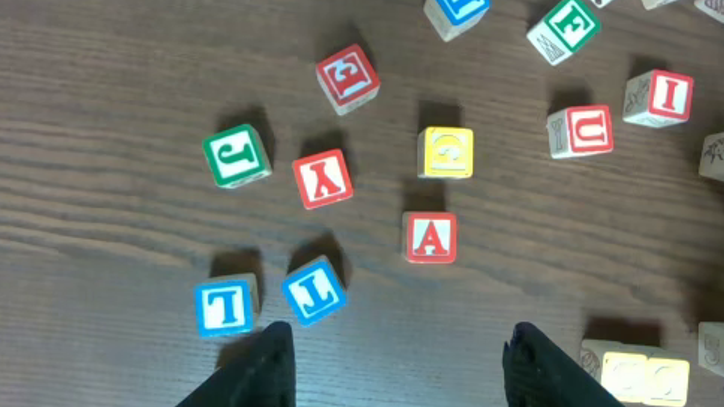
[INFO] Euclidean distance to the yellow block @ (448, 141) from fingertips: 21.5 cm
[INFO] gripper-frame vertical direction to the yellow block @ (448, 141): down
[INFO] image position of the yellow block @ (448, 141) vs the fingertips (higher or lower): higher
